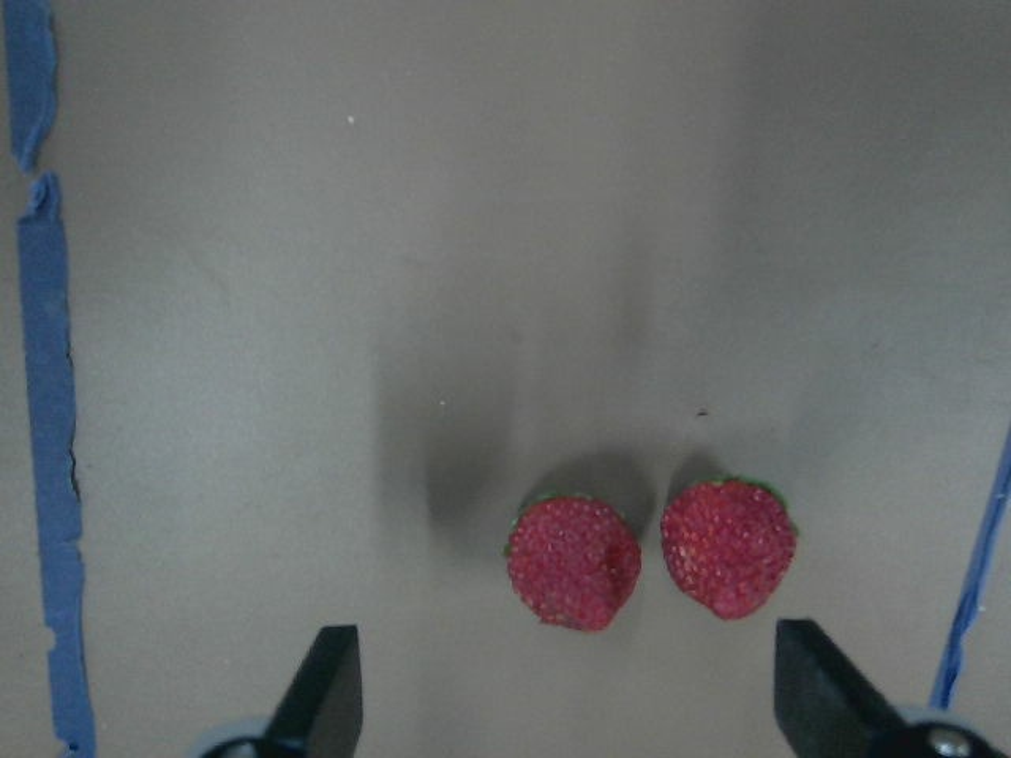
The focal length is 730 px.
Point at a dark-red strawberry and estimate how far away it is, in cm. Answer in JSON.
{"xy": [729, 536], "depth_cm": 16.6}
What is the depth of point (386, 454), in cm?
17.6
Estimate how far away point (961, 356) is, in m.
0.188
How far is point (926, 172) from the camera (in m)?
0.174
